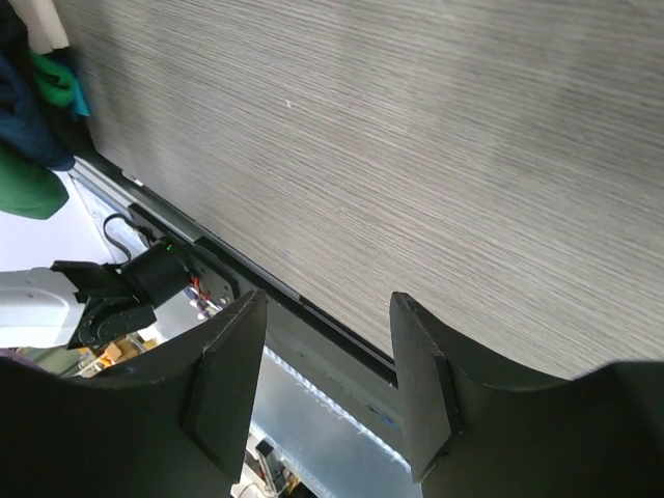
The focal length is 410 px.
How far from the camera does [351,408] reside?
1.359ft

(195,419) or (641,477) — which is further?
(195,419)

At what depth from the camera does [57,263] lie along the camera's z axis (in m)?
0.389

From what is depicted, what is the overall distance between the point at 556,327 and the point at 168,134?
0.323 metres

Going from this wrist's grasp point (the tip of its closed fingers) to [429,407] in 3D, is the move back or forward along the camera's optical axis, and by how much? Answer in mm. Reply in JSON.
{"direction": "back", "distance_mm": 61}

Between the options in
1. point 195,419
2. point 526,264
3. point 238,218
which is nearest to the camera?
point 195,419

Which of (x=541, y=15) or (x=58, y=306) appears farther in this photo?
(x=58, y=306)

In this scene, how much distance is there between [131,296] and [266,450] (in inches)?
19.73

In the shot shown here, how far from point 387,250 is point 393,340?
114mm

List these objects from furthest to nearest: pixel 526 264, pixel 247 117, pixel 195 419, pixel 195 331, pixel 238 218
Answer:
pixel 238 218 → pixel 247 117 → pixel 526 264 → pixel 195 331 → pixel 195 419

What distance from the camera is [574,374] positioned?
20.5 centimetres

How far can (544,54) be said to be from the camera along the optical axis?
137 millimetres

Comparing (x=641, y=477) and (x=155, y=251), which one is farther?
(x=155, y=251)

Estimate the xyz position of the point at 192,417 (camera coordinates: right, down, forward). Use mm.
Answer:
(-25, 30, 72)

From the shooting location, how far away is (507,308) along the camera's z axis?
210mm

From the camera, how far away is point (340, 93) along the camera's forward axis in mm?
203

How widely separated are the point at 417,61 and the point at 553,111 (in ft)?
0.187

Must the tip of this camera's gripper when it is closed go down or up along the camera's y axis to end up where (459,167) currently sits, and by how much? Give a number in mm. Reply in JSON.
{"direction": "up", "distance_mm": 54}

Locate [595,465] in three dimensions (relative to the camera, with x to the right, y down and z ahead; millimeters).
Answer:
(25, 21, 39)

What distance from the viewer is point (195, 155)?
338 mm

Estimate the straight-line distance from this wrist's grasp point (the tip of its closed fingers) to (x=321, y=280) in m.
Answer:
0.169

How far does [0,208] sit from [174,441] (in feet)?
1.639

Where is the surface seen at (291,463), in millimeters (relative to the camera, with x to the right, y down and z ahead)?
(-79, 397, 746)

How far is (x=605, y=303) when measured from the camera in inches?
6.80

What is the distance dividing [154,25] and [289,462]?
0.725 meters

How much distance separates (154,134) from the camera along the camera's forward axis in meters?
0.367

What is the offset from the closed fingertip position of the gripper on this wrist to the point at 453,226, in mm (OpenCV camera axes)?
(63, -29, 54)
